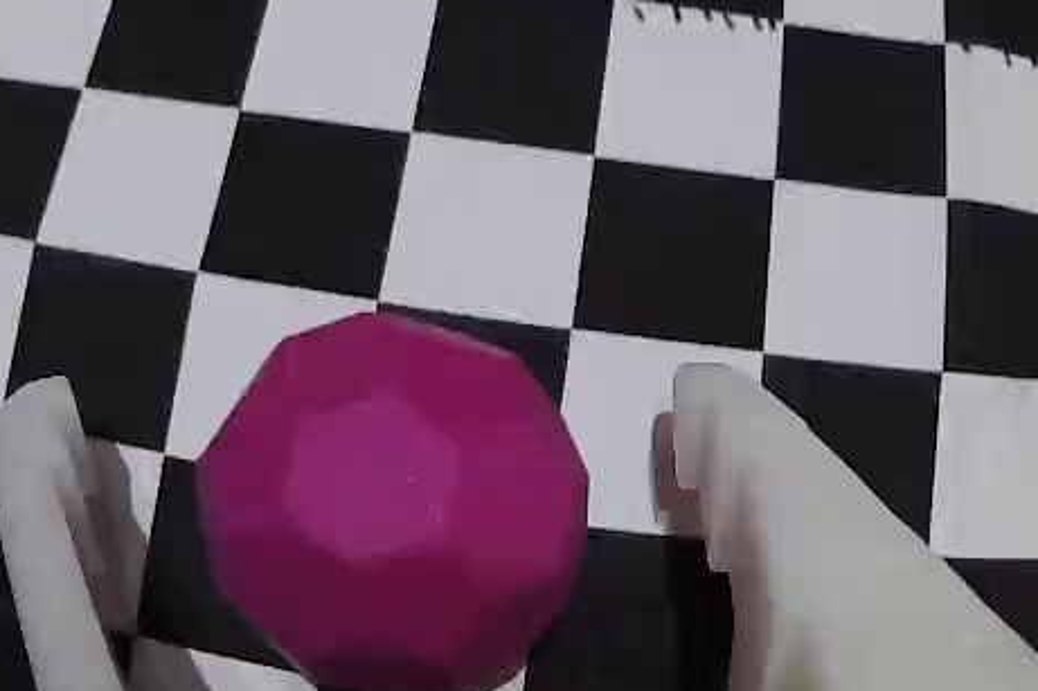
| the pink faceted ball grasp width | 3.1 centimeters |
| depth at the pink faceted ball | 8.9 centimeters |
